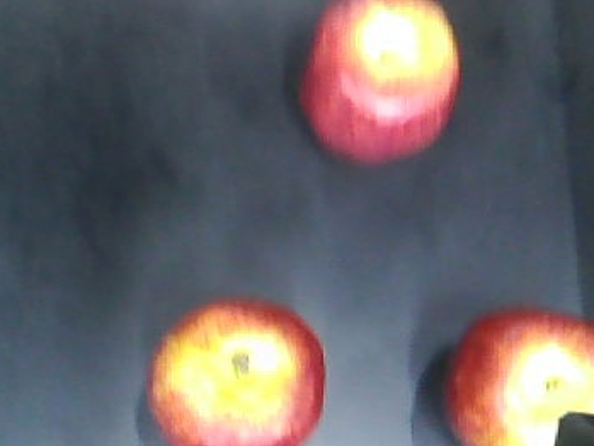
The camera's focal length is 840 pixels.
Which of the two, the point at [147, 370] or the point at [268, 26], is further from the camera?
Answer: The point at [268, 26]
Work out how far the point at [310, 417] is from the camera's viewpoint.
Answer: Approx. 331 millimetres
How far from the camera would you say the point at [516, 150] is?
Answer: Approx. 452 millimetres
